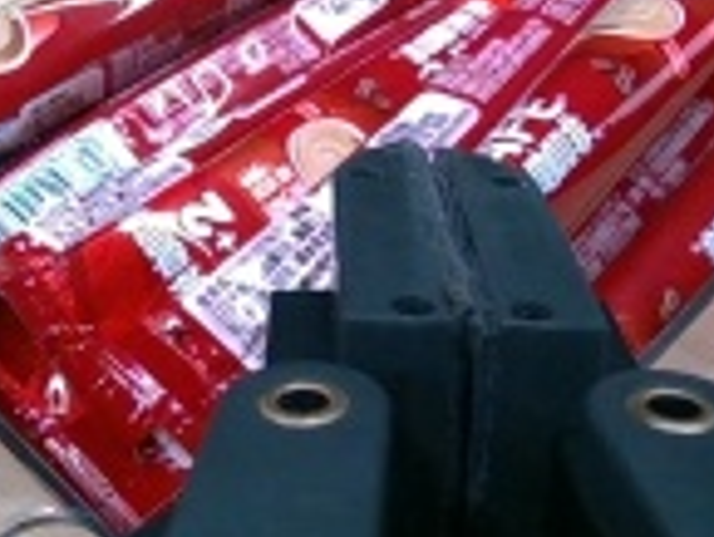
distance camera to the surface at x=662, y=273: 5.5 inches
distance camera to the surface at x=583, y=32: 6.8 inches
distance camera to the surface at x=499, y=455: 3.2 inches
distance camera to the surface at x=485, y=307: 3.3 inches
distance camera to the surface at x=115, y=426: 5.2 inches
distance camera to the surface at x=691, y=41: 6.4 inches
